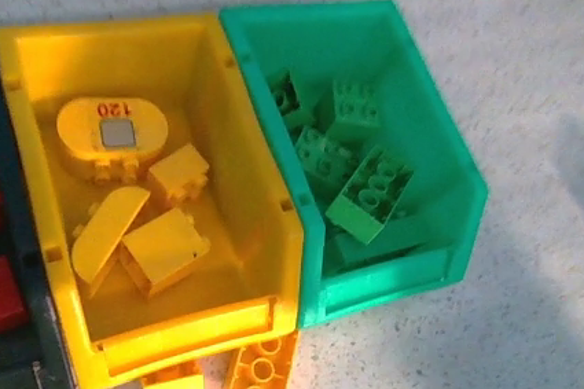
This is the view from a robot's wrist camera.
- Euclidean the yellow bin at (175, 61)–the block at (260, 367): 0.18m
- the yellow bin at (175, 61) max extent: 0.18m
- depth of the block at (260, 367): 0.30m
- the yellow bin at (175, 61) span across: 0.12m
